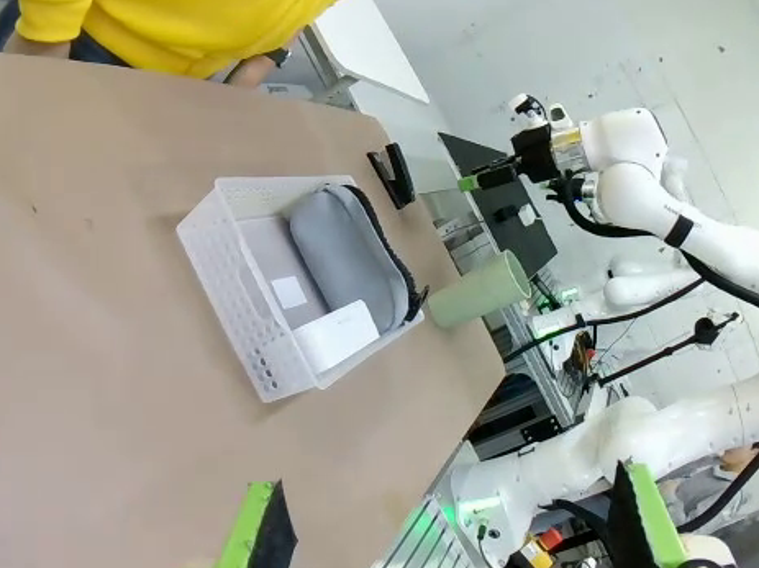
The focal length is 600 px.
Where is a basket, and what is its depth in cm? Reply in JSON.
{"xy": [235, 236], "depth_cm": 50.9}
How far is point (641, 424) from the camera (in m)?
0.90
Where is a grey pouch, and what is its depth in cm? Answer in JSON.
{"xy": [351, 264], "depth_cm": 70.2}
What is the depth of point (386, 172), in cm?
106.4
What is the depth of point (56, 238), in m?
0.42
